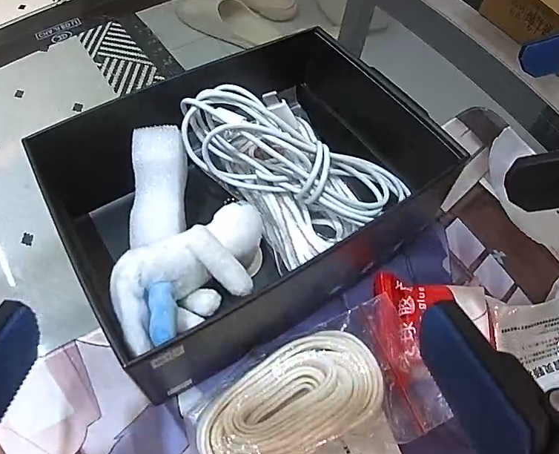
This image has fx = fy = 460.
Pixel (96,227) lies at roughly 23.9 cm from the camera.
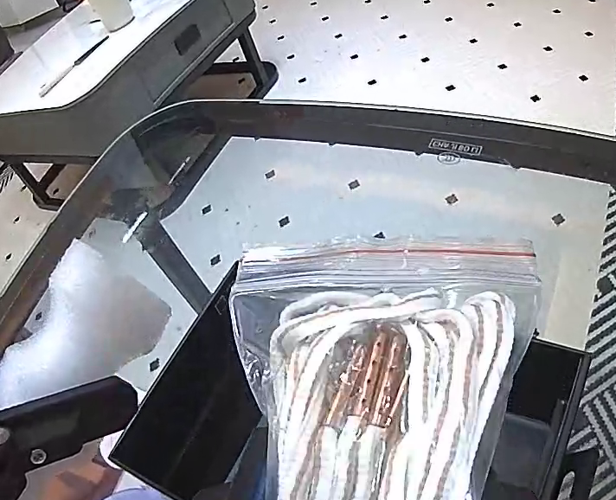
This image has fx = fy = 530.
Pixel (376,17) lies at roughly 145.3 cm from the camera.
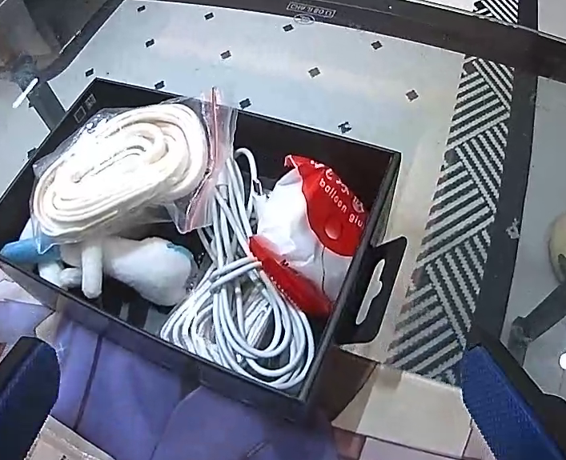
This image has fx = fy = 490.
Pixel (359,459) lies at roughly 21.8 cm from the camera.
